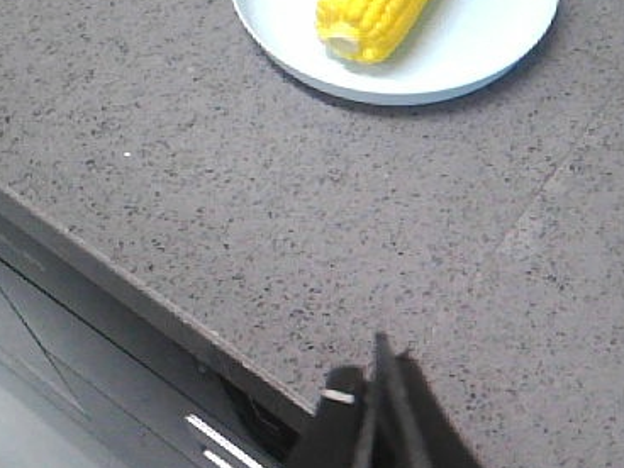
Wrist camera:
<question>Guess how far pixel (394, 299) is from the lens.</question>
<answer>about 375 millimeters</answer>
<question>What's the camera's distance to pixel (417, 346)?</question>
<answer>about 362 millimeters</answer>
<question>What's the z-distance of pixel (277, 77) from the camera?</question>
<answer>about 449 millimeters</answer>
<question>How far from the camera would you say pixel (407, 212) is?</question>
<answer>about 399 millimeters</answer>
